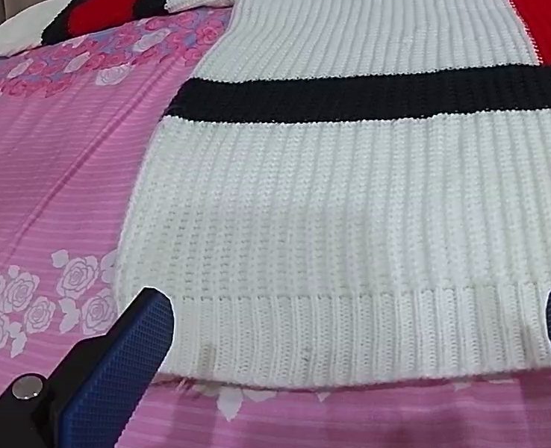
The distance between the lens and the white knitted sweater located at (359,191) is 7.9 inches.
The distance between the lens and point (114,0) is 19.1 inches.
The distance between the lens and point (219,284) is 7.3 inches.
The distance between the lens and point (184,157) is 9.7 inches.
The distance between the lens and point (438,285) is 6.3 inches.
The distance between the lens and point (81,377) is 3.2 inches.
